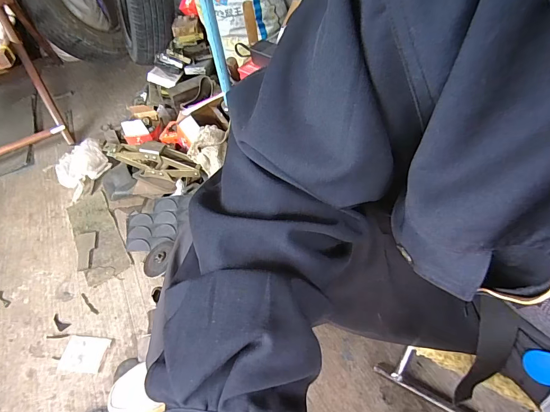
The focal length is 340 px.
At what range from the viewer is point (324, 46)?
0.628 feet

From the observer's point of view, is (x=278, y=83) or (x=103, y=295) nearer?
(x=278, y=83)

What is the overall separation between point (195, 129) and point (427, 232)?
2.577 feet

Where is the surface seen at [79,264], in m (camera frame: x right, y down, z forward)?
(-0.508, 0.152, 0.865)

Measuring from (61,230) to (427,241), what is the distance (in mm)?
1011

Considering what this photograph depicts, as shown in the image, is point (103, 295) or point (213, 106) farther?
point (213, 106)

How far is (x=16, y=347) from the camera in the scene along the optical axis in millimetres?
733

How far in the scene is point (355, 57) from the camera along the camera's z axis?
0.596ft

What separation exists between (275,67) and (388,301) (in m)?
0.271

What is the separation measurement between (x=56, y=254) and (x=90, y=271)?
0.122 meters

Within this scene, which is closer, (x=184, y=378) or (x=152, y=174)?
(x=184, y=378)

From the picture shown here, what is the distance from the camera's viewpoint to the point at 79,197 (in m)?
1.010

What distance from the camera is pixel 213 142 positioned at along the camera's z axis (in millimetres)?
874

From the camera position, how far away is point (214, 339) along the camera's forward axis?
201mm

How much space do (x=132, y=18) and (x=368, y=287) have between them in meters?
1.220

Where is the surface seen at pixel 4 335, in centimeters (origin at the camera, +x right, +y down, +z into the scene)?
(-61.4, 29.3, 75.2)

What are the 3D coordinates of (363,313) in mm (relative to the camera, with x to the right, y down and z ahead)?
(94, 115, 364)

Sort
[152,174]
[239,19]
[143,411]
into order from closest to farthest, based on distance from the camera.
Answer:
1. [143,411]
2. [152,174]
3. [239,19]

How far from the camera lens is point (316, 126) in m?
0.229

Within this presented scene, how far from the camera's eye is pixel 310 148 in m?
0.234

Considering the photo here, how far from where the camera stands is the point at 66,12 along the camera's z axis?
48.20 inches

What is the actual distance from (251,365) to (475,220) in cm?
14.9

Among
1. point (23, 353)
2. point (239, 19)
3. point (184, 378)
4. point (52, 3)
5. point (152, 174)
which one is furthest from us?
point (52, 3)
